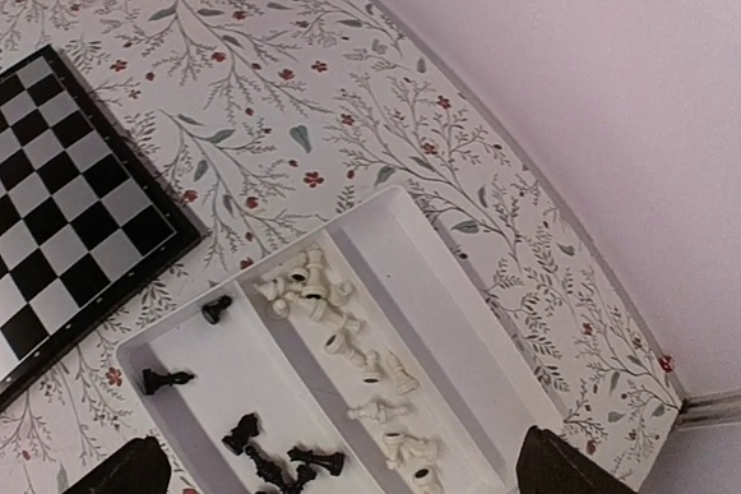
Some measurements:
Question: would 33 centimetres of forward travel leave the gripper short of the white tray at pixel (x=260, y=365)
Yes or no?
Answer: no

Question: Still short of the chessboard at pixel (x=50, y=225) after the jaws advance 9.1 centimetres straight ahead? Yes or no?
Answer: yes

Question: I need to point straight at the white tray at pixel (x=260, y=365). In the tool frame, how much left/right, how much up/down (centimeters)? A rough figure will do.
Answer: left 6 centimetres / down 13 centimetres

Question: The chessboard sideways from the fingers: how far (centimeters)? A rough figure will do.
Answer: left 23 centimetres

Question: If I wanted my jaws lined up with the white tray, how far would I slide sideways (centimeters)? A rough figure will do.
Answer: left 6 centimetres

